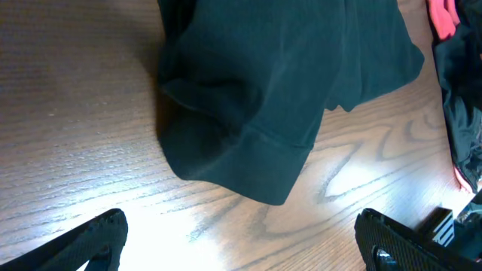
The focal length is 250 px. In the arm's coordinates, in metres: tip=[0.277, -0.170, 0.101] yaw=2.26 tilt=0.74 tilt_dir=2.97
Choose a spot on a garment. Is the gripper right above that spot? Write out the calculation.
Garment: at (248, 134)
Going straight down, the gripper lands at: (158, 178)
Error right in the picture: about 0.055 m
Error up in the picture: about 0.036 m
Picture right, in the arm's axes = (cos(yaw), sin(yaw)) = (cos(2.26), sin(2.26)) = (-0.636, 0.772)
Picture up, in the arm's axes = (-sin(yaw), cos(yaw)) = (-0.772, -0.636)
Move = error right * picture right + error up * picture up = 0.055 * (-0.636, 0.772) + 0.036 * (-0.772, -0.636) = (-0.063, 0.020) m
New position = tip + move = (0.277, -0.170) + (-0.063, 0.020) = (0.214, -0.150) m
Distance to move = sqrt((-0.063)^2 + 0.020^2) = 0.066 m
Lined up (within 0.02 m)? 0.066 >= 0.02, so no
